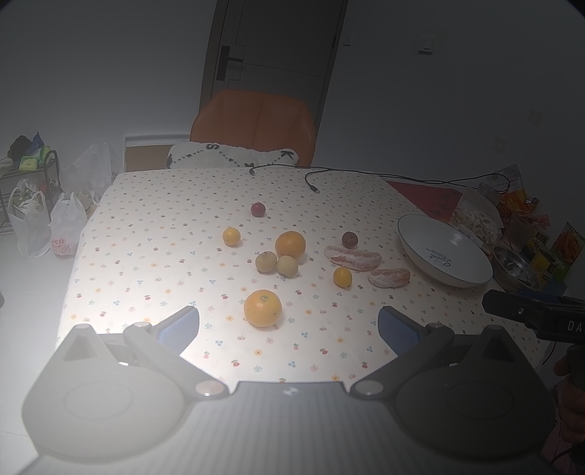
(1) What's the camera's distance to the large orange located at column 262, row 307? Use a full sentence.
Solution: Seen from the camera, the large orange located at column 262, row 307 lies at a depth of 261 millimeters.
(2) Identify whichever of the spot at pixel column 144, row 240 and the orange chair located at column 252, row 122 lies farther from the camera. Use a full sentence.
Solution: Of the spot at pixel column 144, row 240 and the orange chair located at column 252, row 122, the one farther from the camera is the orange chair located at column 252, row 122.
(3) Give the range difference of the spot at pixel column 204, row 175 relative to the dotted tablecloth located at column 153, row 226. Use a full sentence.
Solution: The range offset of the spot at pixel column 204, row 175 beyond the dotted tablecloth located at column 153, row 226 is 185 millimeters.
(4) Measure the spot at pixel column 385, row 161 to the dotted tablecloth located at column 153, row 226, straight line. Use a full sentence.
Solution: Taking depth into account, the spot at pixel column 385, row 161 and the dotted tablecloth located at column 153, row 226 are 1300 millimeters apart.
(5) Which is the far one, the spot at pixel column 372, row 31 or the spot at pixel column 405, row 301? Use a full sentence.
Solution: Seen from the camera, of the spot at pixel column 372, row 31 and the spot at pixel column 405, row 301 the further one is the spot at pixel column 372, row 31.
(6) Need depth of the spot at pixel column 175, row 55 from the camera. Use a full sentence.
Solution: The depth of the spot at pixel column 175, row 55 is 1255 millimeters.
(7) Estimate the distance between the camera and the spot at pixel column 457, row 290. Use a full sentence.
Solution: The spot at pixel column 457, row 290 has a depth from the camera of 391 millimeters.
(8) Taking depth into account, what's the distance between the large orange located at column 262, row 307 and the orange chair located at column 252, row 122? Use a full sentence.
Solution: Taking depth into account, the large orange located at column 262, row 307 and the orange chair located at column 252, row 122 are 924 millimeters apart.
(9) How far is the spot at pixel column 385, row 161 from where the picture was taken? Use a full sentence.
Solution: The range from the camera to the spot at pixel column 385, row 161 is 1370 millimeters.
